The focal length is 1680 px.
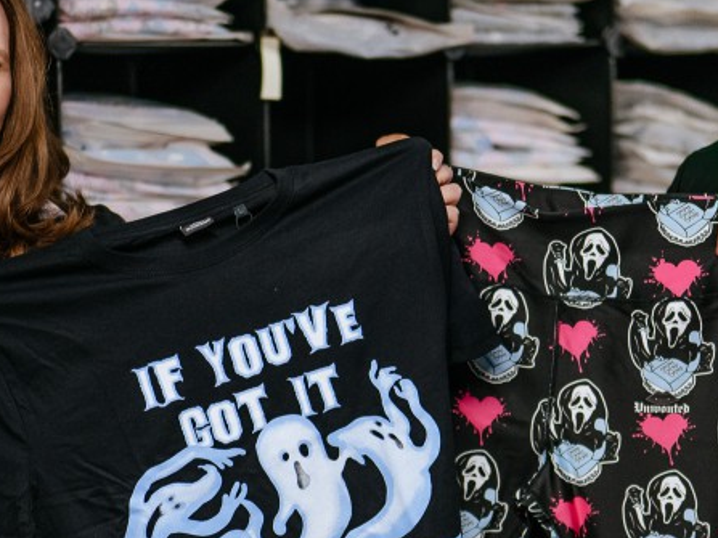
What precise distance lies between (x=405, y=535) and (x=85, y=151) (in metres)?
1.20

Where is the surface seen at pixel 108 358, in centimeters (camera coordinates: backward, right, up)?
(-202, -30, -11)

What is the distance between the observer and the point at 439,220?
223 centimetres

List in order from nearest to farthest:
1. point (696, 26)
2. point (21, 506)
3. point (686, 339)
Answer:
point (21, 506)
point (686, 339)
point (696, 26)

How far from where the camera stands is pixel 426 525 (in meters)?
2.16

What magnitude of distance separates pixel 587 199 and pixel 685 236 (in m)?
0.14

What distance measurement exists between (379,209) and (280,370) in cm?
26

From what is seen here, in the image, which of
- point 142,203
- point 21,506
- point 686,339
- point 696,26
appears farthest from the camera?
point 696,26

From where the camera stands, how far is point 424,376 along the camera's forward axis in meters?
2.19

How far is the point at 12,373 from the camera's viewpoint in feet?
6.48

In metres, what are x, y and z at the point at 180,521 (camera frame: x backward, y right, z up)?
(-2.03, -0.22, -0.31)

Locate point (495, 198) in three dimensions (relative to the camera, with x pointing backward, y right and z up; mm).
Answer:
(-2330, 190, 98)

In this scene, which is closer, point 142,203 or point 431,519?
point 431,519

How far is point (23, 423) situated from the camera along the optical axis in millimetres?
1965

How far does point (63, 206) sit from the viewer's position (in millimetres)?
2312

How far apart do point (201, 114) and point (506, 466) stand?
3.92ft

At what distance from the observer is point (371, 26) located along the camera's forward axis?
319cm

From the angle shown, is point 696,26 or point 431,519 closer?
point 431,519

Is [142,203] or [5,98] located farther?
[142,203]

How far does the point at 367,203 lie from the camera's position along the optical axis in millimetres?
2200

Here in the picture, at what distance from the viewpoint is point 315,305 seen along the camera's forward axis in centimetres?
214

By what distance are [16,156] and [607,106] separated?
5.36ft

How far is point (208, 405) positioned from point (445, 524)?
0.36 m
